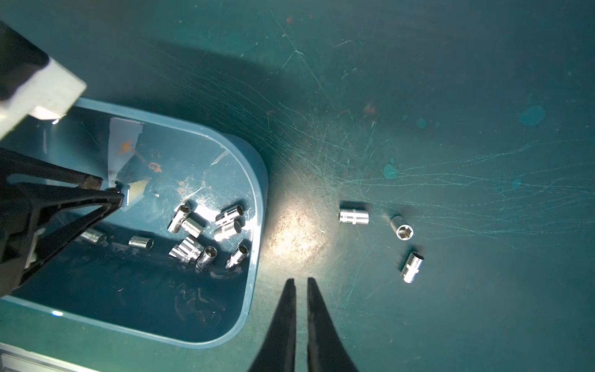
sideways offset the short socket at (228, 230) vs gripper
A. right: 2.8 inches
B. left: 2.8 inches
B
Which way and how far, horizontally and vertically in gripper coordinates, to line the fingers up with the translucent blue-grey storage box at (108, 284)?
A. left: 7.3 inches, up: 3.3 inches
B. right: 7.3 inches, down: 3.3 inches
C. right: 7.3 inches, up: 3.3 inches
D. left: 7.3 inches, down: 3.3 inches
D
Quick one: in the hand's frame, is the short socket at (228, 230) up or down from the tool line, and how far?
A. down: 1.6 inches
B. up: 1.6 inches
A
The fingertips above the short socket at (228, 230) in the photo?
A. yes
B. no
B
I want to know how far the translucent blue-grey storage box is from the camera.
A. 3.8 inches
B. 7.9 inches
B
